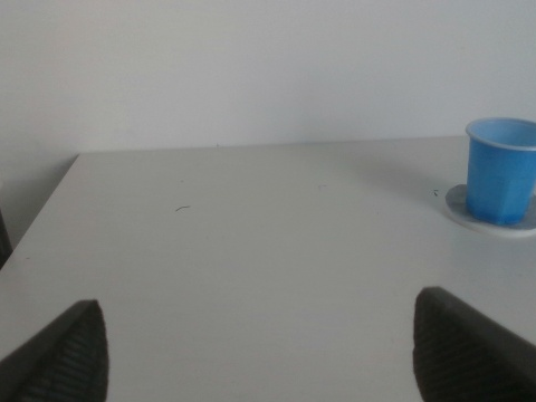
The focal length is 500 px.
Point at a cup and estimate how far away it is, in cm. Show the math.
Pixel: (511, 143)
Edges: (512, 118), (512, 223)
Apparent span = 223 - 118 = 105 px
True span ≈ 9.4 cm
Depth = focal length · true span / apparent span = 500 · 9.4 / 105 = 44.8 cm
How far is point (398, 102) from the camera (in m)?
0.633
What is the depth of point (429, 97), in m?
0.628
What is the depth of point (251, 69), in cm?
61.2
